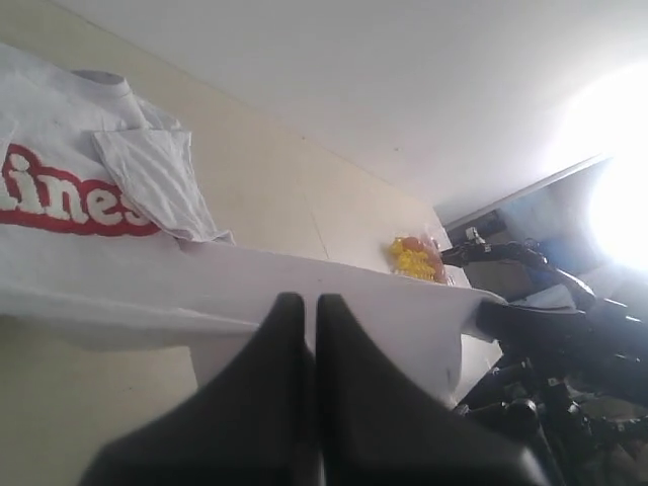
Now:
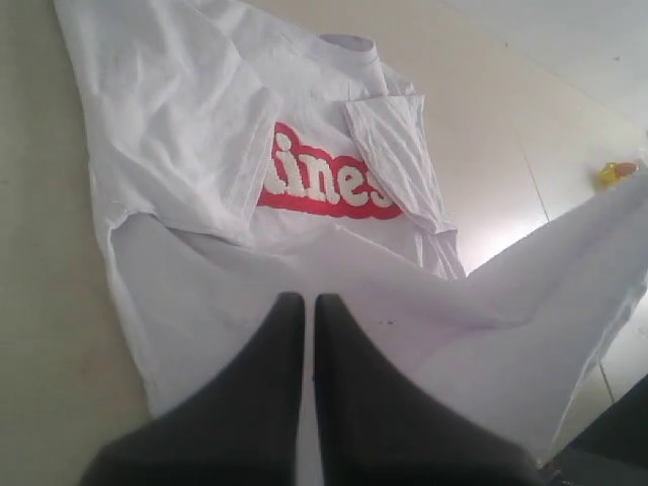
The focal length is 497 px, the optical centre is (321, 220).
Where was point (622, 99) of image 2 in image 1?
[408, 182]
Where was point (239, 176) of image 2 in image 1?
out of view
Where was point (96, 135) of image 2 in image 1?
out of view
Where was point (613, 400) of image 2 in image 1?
hidden
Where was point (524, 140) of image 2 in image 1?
[320, 221]
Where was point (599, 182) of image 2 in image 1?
[391, 256]
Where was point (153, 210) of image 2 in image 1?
out of view
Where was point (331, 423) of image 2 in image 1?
on the gripper
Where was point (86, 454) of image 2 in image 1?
out of view
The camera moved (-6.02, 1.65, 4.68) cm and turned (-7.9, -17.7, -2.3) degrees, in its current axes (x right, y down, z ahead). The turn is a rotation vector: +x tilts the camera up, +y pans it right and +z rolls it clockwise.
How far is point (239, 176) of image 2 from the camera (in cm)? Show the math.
In image 1: out of view, so can't triangulate
Depth ≈ 39.3 cm
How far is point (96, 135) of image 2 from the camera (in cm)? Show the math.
In image 1: out of view, so can't triangulate
Depth ≈ 32.4 cm
